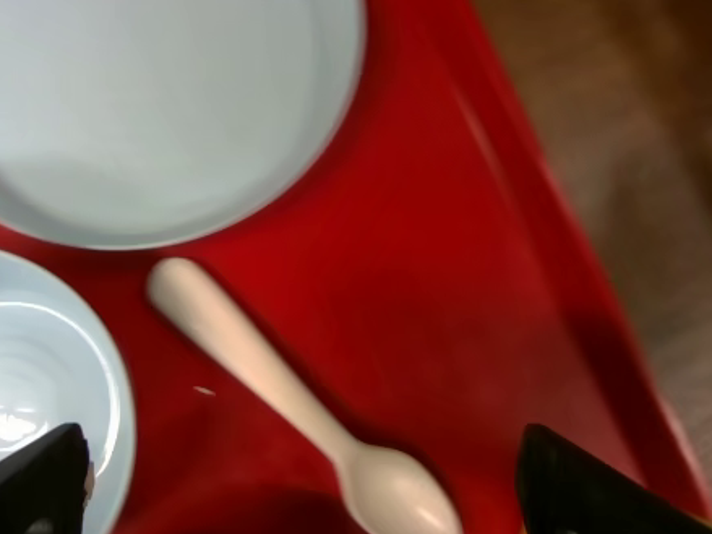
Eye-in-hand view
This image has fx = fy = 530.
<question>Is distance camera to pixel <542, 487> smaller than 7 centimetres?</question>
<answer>no</answer>
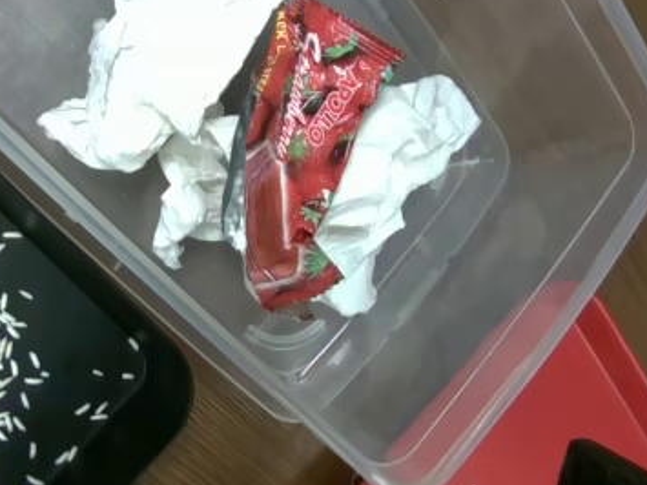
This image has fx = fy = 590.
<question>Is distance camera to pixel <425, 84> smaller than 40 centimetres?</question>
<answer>yes</answer>
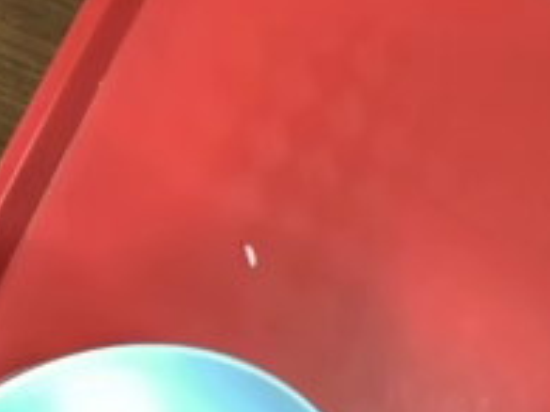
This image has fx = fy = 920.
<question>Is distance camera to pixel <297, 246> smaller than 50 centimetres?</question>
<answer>yes</answer>
